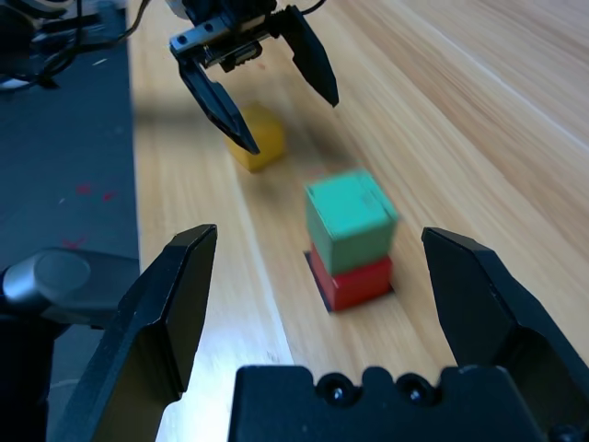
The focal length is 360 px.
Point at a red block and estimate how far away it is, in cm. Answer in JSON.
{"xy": [364, 283], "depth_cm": 22.6}
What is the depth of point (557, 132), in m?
0.325
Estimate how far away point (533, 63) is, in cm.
39.4
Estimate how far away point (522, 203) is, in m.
0.281
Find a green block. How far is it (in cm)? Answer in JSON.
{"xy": [352, 216], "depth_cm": 19.3}
